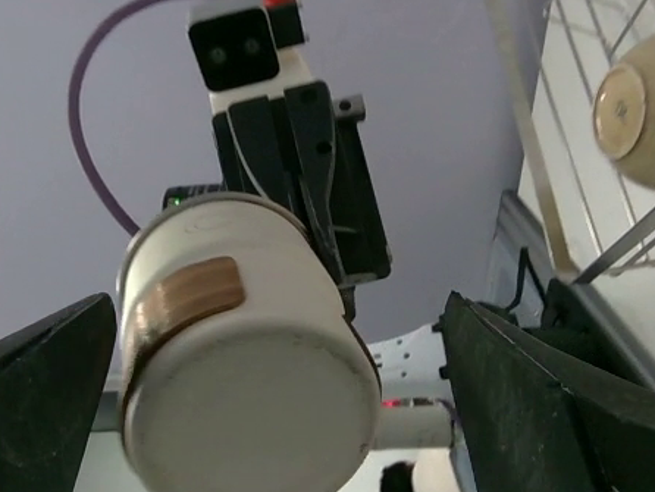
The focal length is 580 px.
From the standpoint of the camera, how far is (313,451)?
150mm

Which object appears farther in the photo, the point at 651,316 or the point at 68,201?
the point at 68,201

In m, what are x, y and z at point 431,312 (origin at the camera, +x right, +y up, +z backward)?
(0.160, -0.102, -0.908)

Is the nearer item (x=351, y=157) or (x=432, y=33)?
(x=351, y=157)

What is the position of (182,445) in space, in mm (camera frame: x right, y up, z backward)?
(-36, -50, -143)

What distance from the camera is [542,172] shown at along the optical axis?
0.452 m

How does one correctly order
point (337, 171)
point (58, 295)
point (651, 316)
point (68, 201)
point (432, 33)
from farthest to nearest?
point (58, 295) > point (68, 201) > point (432, 33) > point (651, 316) > point (337, 171)

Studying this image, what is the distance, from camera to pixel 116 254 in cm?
81.9

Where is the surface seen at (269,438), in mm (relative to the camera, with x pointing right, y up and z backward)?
(-15, -49, -146)

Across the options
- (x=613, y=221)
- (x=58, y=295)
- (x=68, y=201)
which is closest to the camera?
(x=613, y=221)

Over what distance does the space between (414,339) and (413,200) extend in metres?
0.290

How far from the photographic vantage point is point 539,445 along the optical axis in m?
0.092

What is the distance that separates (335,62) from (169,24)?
0.206m

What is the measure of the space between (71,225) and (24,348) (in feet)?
2.491

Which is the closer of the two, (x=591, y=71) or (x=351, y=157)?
(x=351, y=157)

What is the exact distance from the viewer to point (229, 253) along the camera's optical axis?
0.159 metres

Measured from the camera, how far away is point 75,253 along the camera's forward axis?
2.673 feet

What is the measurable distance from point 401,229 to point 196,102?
1.102ft

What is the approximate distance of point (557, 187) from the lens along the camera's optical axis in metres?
0.672

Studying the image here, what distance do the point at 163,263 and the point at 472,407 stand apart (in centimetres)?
9.2

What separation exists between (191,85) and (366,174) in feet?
1.595

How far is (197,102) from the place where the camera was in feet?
2.364

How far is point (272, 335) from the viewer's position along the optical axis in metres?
0.133
